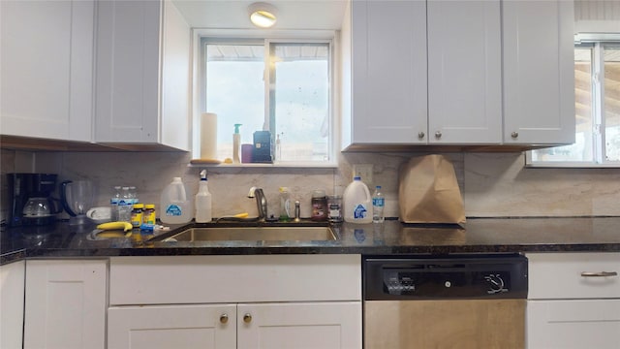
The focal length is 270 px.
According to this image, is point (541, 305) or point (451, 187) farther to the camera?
point (451, 187)

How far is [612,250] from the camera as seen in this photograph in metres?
1.08

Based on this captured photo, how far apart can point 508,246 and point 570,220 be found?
1.00m

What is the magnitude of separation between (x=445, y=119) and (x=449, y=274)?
2.50ft

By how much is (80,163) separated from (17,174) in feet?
0.92

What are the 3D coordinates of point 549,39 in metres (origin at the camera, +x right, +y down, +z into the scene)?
(1.23, -0.69, 1.41)

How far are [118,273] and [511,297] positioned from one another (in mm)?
1454

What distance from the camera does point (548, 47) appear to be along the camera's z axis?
4.62 feet

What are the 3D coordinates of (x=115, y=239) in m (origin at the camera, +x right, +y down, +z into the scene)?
(-0.79, 0.26, 1.11)

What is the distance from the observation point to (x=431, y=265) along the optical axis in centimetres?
102

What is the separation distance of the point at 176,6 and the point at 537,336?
2.25 m

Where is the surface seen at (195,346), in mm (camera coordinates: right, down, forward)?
(-416, 622, 992)

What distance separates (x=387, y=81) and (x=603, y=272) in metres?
1.18

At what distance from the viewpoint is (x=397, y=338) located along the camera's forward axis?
39.6 inches

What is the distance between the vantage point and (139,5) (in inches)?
52.0

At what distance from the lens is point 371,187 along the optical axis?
67.7 inches

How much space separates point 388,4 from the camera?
1.37 metres

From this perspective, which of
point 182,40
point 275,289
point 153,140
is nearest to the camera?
point 275,289

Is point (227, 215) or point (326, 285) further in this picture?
point (227, 215)

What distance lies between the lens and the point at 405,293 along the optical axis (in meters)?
1.01

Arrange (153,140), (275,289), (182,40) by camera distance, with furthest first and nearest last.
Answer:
(182,40) > (153,140) > (275,289)

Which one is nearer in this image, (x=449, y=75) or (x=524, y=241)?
(x=524, y=241)

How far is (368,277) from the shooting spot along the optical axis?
3.32 feet
